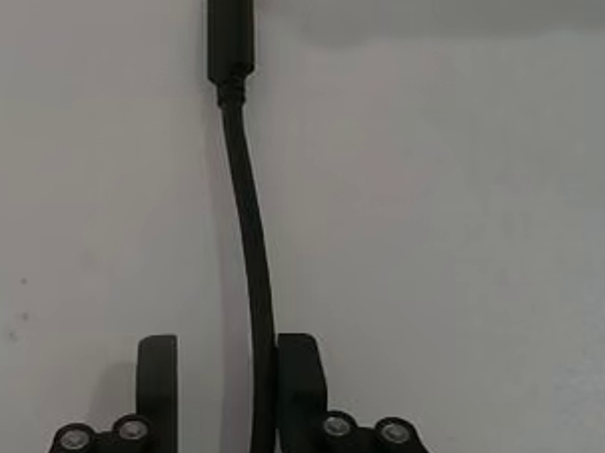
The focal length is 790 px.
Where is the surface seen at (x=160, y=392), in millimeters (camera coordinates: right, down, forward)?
(-28, 33, 151)

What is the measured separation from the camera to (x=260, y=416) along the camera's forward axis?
0.168 metres

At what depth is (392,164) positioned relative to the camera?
0.623ft

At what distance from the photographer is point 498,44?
0.203m

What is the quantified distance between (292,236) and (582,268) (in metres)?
0.064

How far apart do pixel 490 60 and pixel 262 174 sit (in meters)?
0.063

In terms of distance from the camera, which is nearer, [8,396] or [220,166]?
[8,396]

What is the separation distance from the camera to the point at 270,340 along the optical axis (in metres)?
0.168

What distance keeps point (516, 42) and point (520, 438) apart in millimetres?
97

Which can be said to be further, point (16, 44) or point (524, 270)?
point (16, 44)

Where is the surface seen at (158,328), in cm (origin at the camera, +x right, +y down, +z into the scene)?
(-3.3, 2.3, 17.6)

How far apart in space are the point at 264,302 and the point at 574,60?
9.7 cm

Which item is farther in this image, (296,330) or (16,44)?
(16,44)

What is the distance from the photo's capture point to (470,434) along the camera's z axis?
6.54 inches

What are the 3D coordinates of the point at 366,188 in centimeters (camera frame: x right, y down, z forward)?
(1.4, -0.9, 18.7)

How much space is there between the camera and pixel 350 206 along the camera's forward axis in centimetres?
18.6

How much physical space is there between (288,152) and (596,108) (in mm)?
73

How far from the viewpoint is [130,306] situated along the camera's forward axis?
0.178 m

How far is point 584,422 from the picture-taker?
168mm

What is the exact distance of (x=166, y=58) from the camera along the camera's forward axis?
7.96 inches
